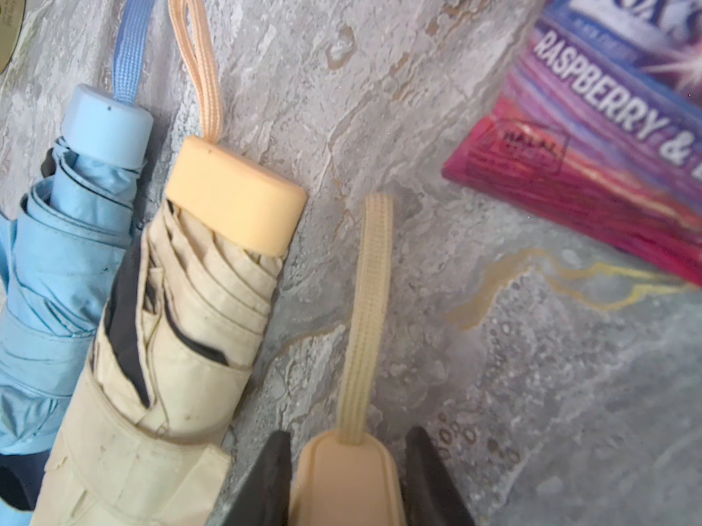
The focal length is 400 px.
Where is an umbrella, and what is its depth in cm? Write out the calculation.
Pixel: (138, 461)
Edge pixels: (113, 288), (264, 328)
Span in the image = √((264 - 113)² + (328 - 288)²) = 156 px
Actual span ≈ 5.4 cm
Distance = focal length × actual span / span in the image = 400 × 5.4 / 156 = 13.8 cm
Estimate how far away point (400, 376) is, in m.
0.128
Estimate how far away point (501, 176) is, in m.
0.094
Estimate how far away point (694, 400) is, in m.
0.092
